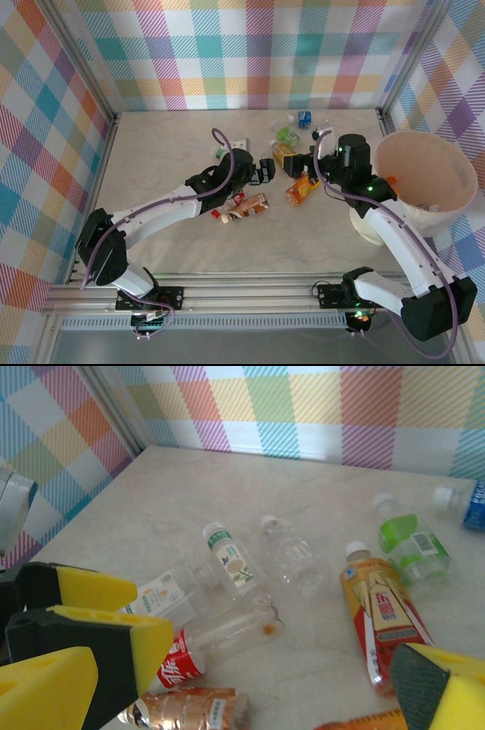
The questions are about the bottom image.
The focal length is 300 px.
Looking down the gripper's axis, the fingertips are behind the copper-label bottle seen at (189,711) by 13.2cm.
